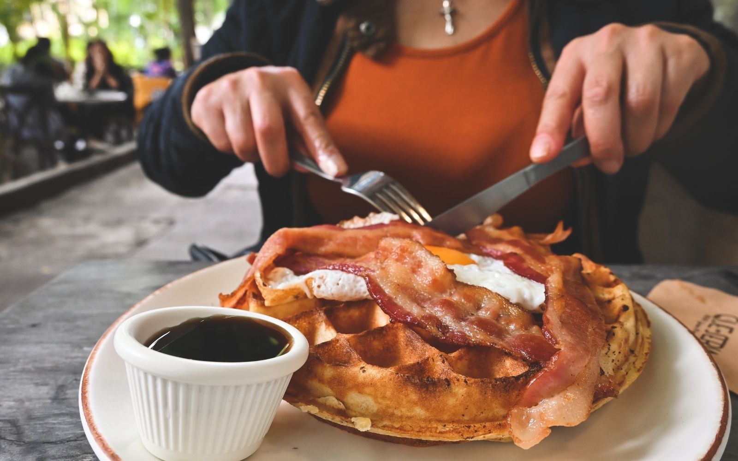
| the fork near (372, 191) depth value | 35.5 centimetres. |
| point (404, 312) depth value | 25.7 centimetres. |
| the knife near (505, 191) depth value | 33.1 centimetres. |
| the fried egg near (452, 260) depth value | 29.3 centimetres. |
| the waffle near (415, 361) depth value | 24.7 centimetres. |
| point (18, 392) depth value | 28.0 centimetres. |
